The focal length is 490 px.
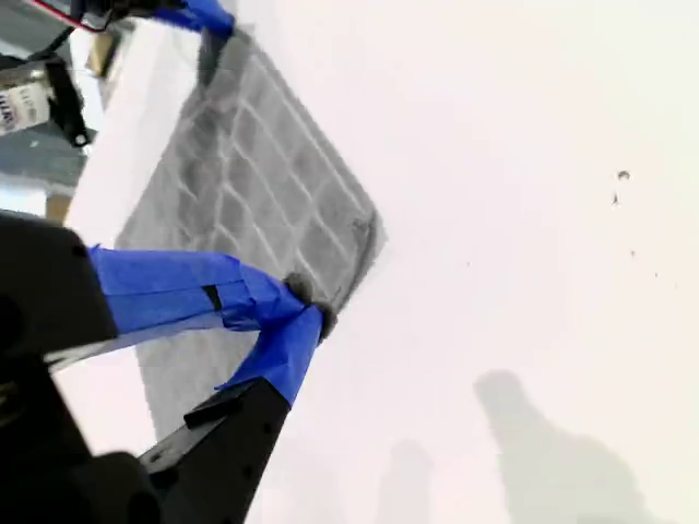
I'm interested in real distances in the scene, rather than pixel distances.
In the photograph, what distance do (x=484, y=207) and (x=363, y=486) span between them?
14.6cm

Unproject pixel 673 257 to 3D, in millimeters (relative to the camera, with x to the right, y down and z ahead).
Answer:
(100, -1, 155)

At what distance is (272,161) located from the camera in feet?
1.061

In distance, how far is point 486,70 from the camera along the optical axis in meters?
0.211

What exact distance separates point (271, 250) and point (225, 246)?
5.8 centimetres

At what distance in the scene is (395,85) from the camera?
0.818ft

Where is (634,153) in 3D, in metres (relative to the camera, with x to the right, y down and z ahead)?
(0.094, -0.036, 0.166)

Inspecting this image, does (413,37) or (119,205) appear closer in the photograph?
(413,37)

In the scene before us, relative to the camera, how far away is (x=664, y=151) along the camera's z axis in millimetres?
159

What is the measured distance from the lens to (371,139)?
25.8 cm

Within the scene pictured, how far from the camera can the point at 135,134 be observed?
1.730 ft

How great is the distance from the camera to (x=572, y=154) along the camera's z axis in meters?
0.181

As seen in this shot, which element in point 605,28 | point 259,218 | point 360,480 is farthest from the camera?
point 259,218

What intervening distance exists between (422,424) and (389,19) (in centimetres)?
20.3

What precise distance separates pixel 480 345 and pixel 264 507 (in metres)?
0.183

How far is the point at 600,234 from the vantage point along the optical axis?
172 millimetres

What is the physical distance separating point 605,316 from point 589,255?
21mm

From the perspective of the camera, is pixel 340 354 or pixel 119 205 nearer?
pixel 340 354

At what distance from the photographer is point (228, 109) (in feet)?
1.223

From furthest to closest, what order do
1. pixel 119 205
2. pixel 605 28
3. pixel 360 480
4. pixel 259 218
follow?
pixel 119 205 > pixel 259 218 > pixel 360 480 > pixel 605 28

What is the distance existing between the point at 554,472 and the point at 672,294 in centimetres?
7.5

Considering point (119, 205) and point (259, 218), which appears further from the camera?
point (119, 205)

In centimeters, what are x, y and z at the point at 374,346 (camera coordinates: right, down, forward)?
(1.0, 4.2, 24.2)
